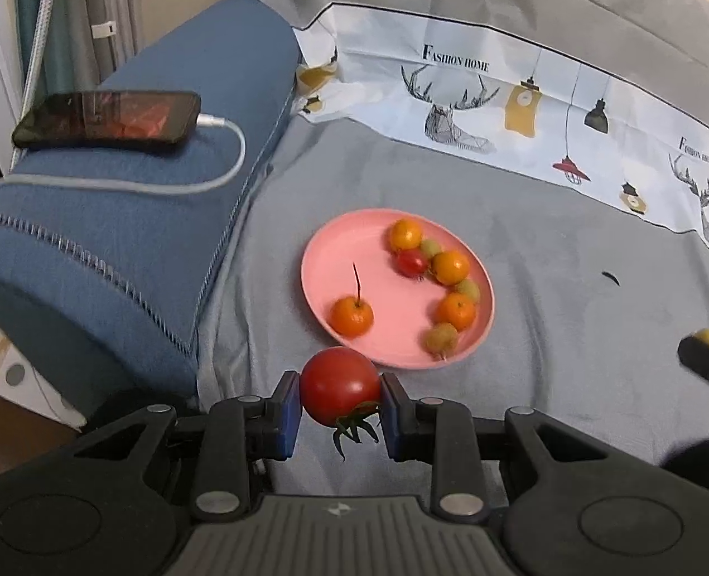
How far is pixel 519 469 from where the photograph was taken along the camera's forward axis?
0.260 feet

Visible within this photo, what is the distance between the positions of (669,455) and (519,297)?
0.271 metres

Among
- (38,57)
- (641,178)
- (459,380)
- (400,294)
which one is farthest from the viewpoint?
(641,178)

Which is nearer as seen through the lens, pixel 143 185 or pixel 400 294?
pixel 143 185

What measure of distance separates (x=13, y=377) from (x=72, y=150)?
0.747 metres

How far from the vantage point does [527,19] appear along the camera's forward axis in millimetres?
572

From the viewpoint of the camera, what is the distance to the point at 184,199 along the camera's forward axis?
0.291 m

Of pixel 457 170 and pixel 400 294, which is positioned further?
pixel 457 170

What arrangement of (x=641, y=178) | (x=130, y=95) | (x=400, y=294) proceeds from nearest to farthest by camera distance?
(x=130, y=95), (x=400, y=294), (x=641, y=178)

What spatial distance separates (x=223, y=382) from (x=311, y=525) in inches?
11.20

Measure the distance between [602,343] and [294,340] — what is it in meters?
0.349

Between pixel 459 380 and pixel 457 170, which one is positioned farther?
pixel 457 170

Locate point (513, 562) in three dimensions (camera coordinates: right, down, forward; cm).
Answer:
(2.3, 3.9, 4.7)

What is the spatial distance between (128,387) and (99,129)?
19.8 centimetres

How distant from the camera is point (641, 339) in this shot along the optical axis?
17.12 inches

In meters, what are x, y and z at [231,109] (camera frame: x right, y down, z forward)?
(-0.124, -0.182, 0.383)

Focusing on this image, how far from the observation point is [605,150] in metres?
0.677

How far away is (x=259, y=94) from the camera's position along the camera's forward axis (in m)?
0.445

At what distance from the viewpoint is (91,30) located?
56.6cm

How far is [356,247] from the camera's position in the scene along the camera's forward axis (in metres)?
0.447

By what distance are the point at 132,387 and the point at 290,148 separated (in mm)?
392

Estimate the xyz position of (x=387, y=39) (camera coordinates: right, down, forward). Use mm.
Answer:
(61, -435, 633)

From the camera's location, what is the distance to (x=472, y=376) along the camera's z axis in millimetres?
381
